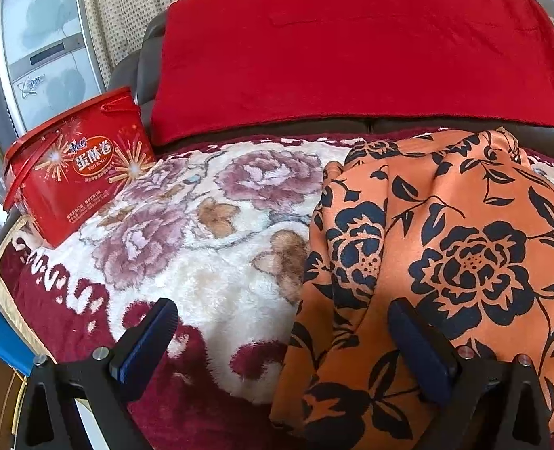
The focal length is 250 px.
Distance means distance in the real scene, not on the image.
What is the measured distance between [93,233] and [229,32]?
549 millimetres

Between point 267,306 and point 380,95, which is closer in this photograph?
point 267,306

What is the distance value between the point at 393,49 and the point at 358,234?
475 millimetres

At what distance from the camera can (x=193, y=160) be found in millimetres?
423

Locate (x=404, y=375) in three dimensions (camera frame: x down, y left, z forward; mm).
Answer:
(62, -52, 78)

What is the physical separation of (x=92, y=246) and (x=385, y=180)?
348mm

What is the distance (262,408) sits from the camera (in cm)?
11.7

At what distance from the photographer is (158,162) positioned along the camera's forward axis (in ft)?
1.60

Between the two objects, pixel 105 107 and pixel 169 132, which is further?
pixel 169 132

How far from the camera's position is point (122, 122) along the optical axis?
40.5cm

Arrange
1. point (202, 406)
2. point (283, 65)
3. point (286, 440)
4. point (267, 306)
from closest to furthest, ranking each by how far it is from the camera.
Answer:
point (286, 440) < point (202, 406) < point (267, 306) < point (283, 65)

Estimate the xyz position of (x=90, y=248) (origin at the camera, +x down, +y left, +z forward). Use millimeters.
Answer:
(30, 252, 265)

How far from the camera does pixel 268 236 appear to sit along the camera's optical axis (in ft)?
0.74

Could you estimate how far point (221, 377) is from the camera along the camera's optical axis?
135 mm

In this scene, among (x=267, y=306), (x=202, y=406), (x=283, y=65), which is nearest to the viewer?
(x=202, y=406)

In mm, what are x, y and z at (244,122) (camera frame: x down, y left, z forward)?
(-218, 68, 493)

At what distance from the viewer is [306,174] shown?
302mm

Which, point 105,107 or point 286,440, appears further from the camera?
point 105,107

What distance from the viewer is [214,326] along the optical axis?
0.537ft

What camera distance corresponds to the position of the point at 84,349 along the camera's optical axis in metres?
0.15

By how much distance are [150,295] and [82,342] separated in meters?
0.09

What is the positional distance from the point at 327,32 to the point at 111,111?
0.48 meters

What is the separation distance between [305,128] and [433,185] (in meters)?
0.35
